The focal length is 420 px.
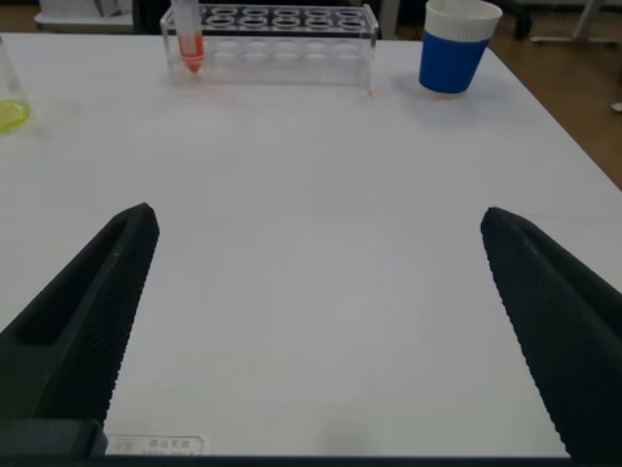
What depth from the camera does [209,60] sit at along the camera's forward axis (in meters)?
0.490

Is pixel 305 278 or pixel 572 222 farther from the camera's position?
pixel 572 222

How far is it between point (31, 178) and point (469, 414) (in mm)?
385

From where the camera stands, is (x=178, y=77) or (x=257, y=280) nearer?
(x=257, y=280)

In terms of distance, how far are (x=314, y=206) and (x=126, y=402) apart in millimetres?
198

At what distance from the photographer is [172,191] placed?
354 mm

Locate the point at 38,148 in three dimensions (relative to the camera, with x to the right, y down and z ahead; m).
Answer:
(-0.262, -0.082, 0.389)

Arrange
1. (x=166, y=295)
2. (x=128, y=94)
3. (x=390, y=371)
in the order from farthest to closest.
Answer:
(x=128, y=94) → (x=166, y=295) → (x=390, y=371)

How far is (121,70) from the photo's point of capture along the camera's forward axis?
521 millimetres

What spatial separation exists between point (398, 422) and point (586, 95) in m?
2.520

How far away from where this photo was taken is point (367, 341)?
260 millimetres

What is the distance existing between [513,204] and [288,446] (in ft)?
0.891

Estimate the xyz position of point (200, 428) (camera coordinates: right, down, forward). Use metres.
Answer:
(-0.058, 0.102, 0.215)

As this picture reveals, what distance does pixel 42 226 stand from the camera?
31.4 centimetres

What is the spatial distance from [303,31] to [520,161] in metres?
0.268

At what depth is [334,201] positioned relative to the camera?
0.355m

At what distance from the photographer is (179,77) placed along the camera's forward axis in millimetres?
506

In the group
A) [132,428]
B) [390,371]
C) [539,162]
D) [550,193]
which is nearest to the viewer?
[132,428]

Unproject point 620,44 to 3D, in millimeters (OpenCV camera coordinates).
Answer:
(1941, -1187, 2745)

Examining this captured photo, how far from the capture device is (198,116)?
448mm

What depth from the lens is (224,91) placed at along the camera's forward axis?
0.490m

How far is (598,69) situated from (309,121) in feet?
8.872

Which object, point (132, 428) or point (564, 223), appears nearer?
point (132, 428)
